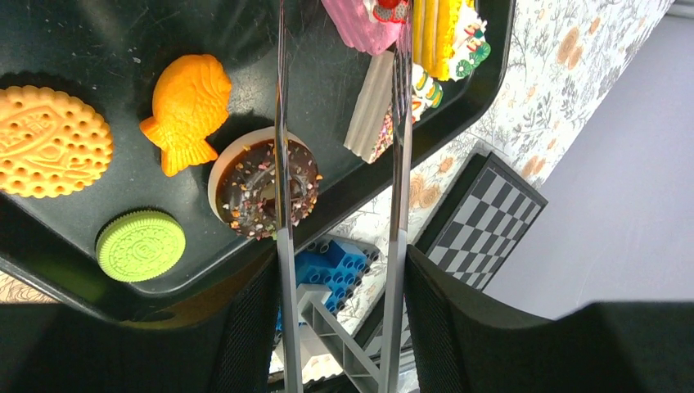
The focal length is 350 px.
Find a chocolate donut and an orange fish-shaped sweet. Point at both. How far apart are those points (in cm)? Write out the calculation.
Chocolate donut: pixel (241, 175), depth ≈ 18.7 cm
Orange fish-shaped sweet: pixel (194, 83), depth ≈ 15.7 cm
Gap across the image ≈ 4.1 cm
Depth gap = 18.7 - 15.7 = 3.0 cm
Distance = √(gap across the image² + depth gap²) = √(4.1² + 3.0²) = 5.1 cm
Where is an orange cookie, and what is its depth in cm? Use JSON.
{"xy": [56, 141], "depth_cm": 14.3}
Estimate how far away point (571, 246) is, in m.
0.628
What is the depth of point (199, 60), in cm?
15.7
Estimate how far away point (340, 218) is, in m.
0.265
